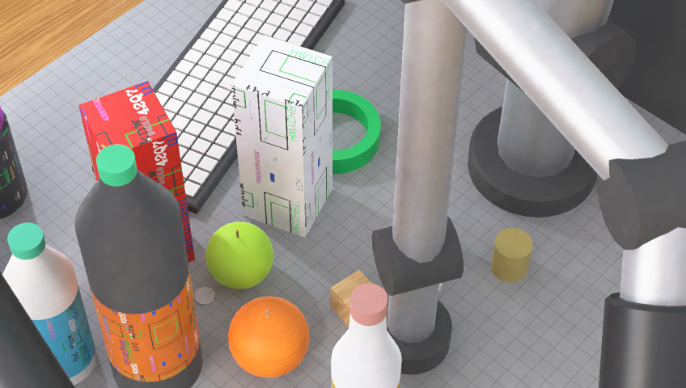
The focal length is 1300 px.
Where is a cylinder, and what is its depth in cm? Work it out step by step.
Pixel: (511, 255)
Edge pixels: (506, 281), (516, 228)
Apparent span = √((516 − 506)² + (281 − 228)²) = 54 px
Actual span ≈ 5.5 cm
Distance from the camera = focal length × actual span / apparent span = 1300 × 5.5 / 54 = 132.4 cm
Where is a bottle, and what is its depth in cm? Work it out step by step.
Pixel: (139, 276)
Edge pixels: (88, 276), (187, 260)
Apparent span = √((187 − 88)² + (276 − 260)²) = 100 px
Actual span ≈ 8.4 cm
Distance from the camera = focal length × actual span / apparent span = 1300 × 8.4 / 100 = 109.2 cm
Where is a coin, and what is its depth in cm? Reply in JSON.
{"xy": [205, 296], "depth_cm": 131.3}
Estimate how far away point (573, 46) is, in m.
0.855
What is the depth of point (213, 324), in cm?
129.4
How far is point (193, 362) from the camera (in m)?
1.229
